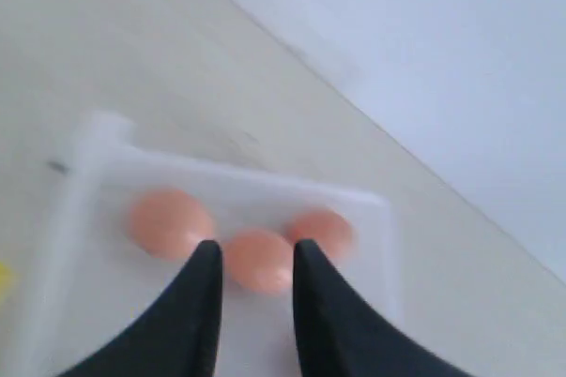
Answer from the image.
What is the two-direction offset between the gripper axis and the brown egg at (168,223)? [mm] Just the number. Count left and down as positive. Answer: (+56, +68)
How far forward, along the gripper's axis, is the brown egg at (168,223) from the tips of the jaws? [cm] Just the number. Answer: 14.6
